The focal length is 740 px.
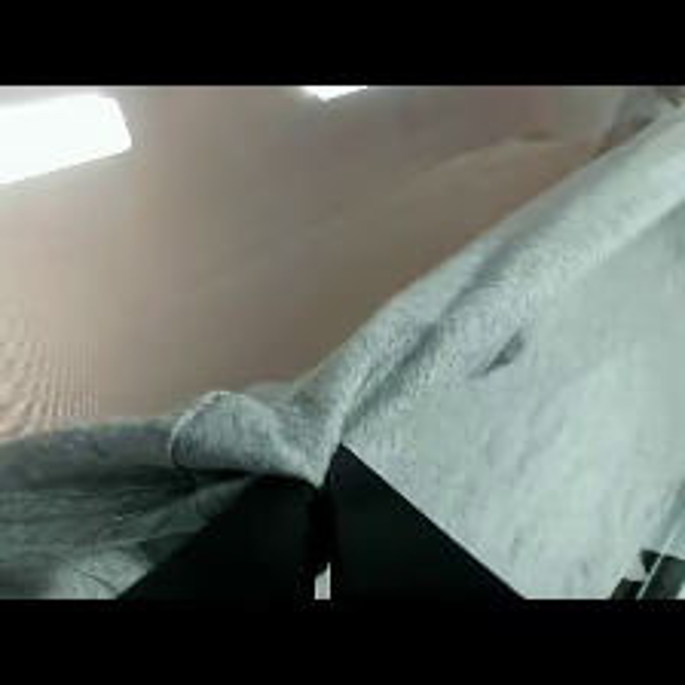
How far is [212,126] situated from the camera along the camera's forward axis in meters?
0.280

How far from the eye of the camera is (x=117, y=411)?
249 millimetres

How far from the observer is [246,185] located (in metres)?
0.290

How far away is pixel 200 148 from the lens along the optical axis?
275mm

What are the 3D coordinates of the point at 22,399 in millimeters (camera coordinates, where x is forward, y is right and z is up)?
(226, -91, -14)

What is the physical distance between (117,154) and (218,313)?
68 mm

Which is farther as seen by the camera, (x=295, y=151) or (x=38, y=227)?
(x=295, y=151)

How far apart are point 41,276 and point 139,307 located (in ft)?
0.117

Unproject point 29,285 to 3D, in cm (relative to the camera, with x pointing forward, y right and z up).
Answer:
(22.9, -9.0, 2.1)

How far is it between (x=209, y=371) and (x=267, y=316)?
0.119 ft

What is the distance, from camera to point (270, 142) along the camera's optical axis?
0.300 metres

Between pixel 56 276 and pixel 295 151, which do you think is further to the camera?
pixel 295 151

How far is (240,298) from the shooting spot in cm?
28.7

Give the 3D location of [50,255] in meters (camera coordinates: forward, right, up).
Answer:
(0.234, -0.085, 0.031)

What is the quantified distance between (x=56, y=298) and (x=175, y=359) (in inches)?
1.91

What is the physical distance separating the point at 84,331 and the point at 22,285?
0.95 inches

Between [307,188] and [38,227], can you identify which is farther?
[307,188]

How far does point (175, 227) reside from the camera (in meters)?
0.267

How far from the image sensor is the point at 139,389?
0.834 ft

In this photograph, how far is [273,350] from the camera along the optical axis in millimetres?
298

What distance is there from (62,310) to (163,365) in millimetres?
41
